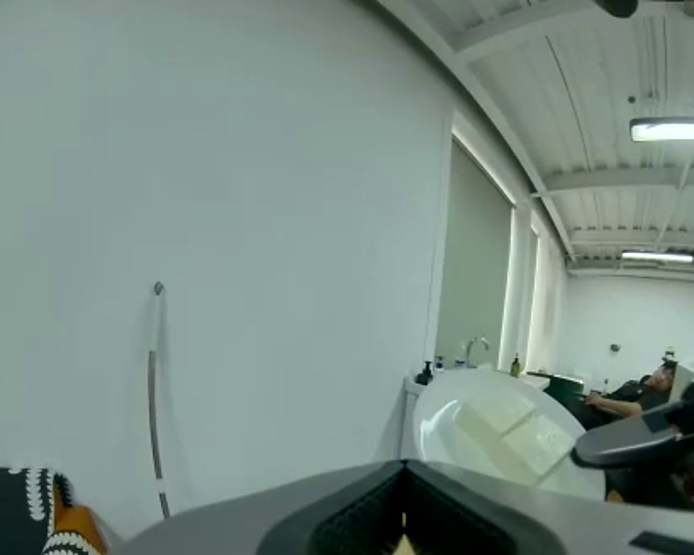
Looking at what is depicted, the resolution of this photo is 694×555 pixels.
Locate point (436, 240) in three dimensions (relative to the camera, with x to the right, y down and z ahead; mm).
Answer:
(394, -179, 1119)

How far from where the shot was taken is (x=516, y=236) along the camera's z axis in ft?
6.284

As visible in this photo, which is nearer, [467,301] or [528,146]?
[467,301]

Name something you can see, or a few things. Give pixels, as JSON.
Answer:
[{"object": "plate", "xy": [499, 423]}]

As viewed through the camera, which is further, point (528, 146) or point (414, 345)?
point (528, 146)

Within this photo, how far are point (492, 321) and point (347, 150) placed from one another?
1478 mm

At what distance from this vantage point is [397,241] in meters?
0.995

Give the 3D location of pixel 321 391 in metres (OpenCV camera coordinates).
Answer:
(-0.097, 0.376, 0.815)

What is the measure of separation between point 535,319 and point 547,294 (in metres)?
0.447

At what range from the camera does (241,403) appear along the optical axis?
673mm

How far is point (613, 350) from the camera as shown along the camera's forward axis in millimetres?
2360

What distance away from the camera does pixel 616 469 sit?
7.7cm

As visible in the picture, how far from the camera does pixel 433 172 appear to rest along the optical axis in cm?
110.6

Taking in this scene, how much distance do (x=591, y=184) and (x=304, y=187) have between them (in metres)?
2.374

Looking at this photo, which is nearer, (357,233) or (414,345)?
(357,233)

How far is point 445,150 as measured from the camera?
3.779 ft

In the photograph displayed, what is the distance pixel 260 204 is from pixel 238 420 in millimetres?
603

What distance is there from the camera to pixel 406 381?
1.025m
